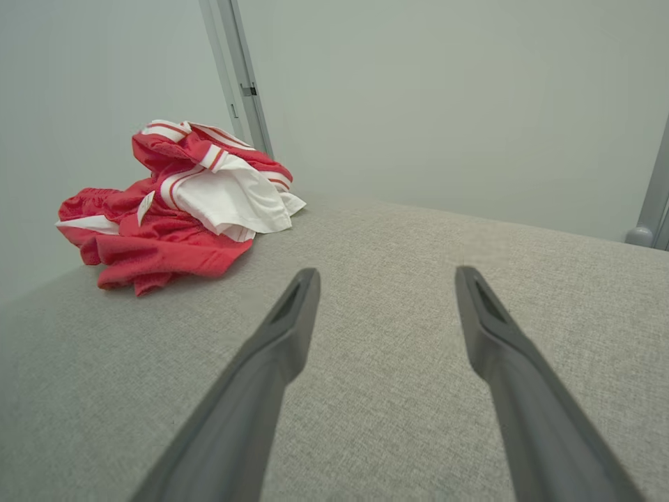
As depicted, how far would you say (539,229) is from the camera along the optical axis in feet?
1.10

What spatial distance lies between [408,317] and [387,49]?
26.13 inches

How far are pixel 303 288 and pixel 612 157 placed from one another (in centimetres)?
65.8

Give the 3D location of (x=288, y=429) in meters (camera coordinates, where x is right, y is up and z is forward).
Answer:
(-0.024, -0.096, 0.187)

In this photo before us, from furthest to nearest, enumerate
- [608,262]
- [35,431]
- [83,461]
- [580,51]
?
1. [580,51]
2. [608,262]
3. [35,431]
4. [83,461]

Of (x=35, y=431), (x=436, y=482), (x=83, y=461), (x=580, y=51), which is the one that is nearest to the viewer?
(x=436, y=482)

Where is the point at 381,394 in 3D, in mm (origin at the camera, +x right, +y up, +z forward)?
(27, -81, 191)

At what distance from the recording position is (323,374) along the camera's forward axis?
212mm

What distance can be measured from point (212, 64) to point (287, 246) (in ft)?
2.35

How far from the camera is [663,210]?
501 millimetres

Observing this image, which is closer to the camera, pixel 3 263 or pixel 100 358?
pixel 100 358

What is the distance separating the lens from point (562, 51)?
1.668ft

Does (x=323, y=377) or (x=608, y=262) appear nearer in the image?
(x=323, y=377)

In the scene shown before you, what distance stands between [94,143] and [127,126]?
74mm

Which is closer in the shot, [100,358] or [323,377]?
[323,377]

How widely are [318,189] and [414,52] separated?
0.47m

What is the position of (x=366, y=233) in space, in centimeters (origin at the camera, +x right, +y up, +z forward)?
(3.6, 1.9, 37.3)

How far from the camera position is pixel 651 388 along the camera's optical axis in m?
0.16

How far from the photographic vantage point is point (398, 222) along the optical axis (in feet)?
1.29

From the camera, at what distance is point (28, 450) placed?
21.9cm

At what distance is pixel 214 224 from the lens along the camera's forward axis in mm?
344

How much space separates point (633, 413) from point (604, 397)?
0.01 m

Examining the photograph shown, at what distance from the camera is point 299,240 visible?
0.38 m
